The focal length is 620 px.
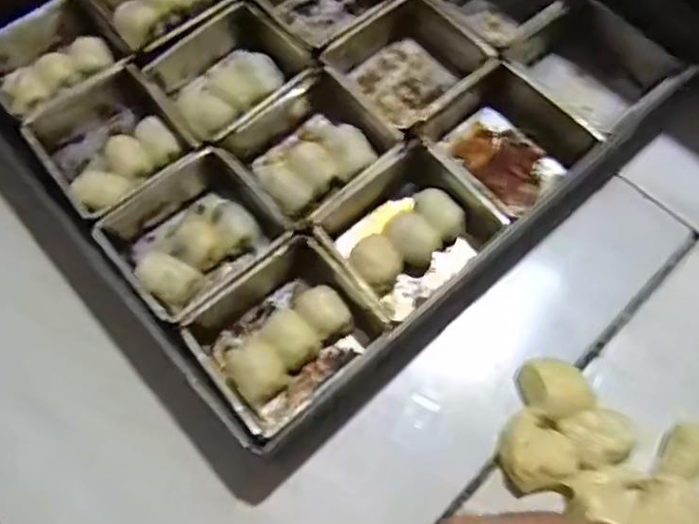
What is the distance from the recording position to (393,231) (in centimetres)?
44.9

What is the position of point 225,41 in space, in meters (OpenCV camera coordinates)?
(-0.104, -0.187, 0.536)

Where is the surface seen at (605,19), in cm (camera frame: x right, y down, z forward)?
(21.4, -20.2, 52.2)

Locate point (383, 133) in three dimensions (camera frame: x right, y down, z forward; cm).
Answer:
(2.6, -9.5, 46.7)

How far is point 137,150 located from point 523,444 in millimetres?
354

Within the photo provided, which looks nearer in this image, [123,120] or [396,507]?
[396,507]

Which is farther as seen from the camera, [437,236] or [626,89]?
[626,89]

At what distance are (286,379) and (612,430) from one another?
0.215 metres

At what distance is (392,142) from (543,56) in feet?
0.598

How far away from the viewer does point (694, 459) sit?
39.2cm

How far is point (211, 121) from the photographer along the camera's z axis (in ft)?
1.592

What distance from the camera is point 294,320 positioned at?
424mm

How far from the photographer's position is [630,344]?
52.7 cm

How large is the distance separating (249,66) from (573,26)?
0.917 ft

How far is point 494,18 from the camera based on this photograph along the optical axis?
1.824ft

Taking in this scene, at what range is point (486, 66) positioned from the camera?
48.7 centimetres

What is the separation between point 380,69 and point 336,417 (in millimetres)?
305

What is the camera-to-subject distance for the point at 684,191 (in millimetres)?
491

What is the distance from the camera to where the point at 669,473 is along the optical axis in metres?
0.389

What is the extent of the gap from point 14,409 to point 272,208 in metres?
0.223

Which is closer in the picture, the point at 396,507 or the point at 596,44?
the point at 396,507
